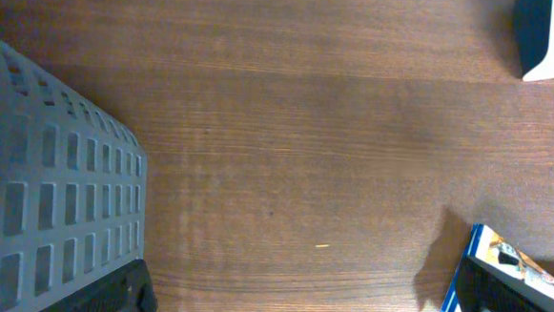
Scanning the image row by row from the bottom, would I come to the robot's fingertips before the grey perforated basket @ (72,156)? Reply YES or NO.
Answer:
YES.
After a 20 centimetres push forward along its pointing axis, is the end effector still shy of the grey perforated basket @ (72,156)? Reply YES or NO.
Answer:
NO
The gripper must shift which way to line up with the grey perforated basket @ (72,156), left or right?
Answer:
Left, as far as I can tell.
